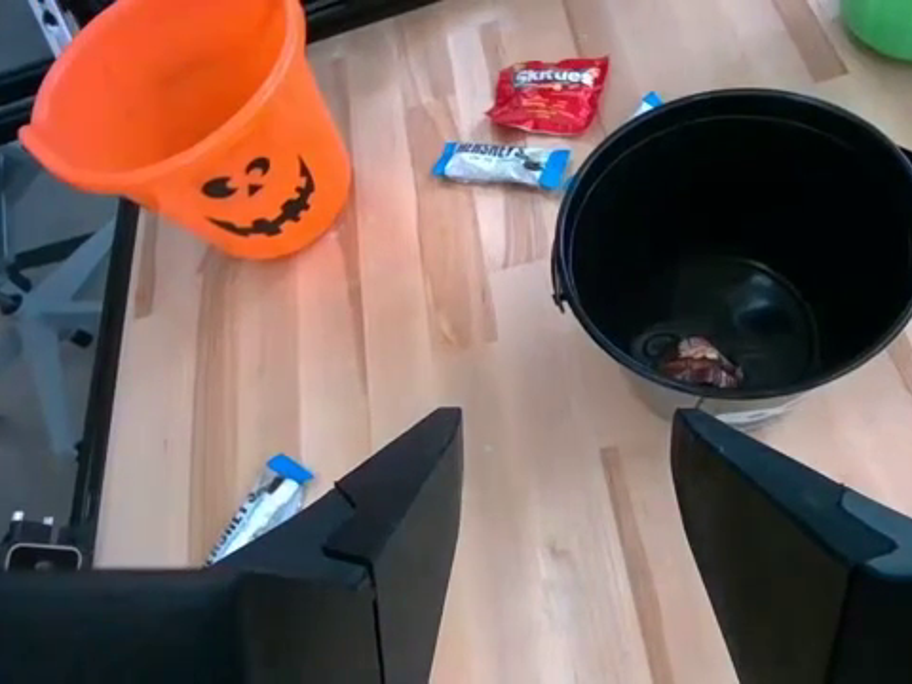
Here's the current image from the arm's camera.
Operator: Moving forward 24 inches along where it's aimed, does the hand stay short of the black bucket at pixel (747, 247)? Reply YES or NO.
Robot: NO
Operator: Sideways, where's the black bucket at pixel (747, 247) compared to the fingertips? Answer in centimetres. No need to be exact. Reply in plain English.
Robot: The left/right displacement of the black bucket at pixel (747, 247) relative to the tool tip is 12 centimetres to the right.
